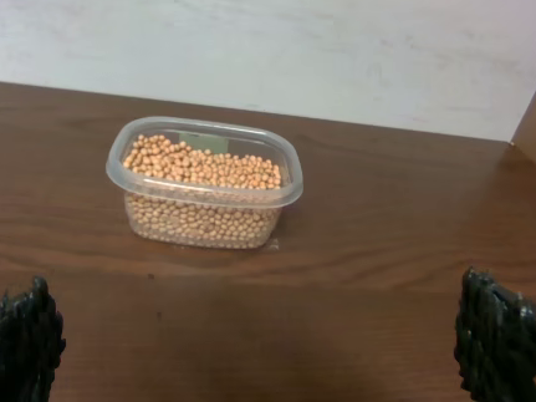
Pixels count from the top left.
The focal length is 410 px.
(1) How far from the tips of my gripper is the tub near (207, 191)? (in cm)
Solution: 20.8 centimeters.
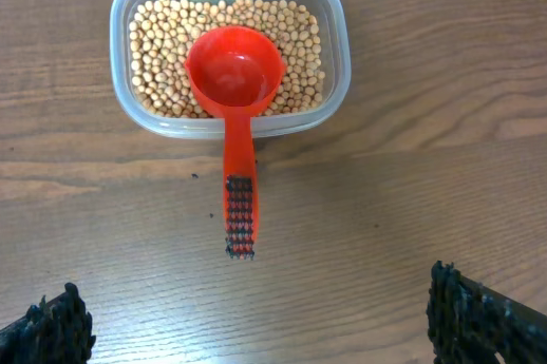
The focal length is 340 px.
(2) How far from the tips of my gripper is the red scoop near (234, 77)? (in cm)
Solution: 18.1 centimeters.
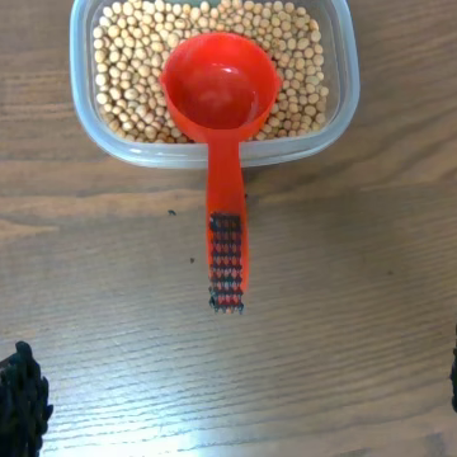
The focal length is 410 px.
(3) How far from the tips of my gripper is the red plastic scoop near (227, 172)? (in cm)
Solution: 13.6 centimeters.
